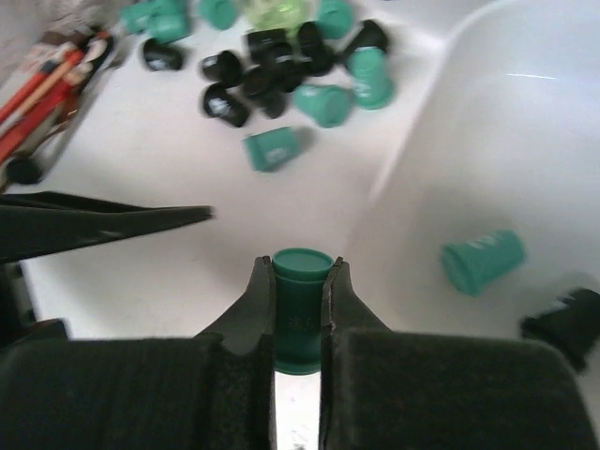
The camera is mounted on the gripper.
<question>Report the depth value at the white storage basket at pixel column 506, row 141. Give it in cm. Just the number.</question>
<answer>26.6</answer>
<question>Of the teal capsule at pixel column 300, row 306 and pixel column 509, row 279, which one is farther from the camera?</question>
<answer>pixel column 509, row 279</answer>
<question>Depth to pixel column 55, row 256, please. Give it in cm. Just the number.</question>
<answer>39.8</answer>
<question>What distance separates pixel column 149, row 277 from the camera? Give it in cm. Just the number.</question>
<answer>34.2</answer>
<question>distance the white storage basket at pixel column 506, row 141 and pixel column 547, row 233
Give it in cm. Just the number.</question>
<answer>7.4</answer>
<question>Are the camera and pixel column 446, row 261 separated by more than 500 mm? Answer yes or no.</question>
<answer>No</answer>
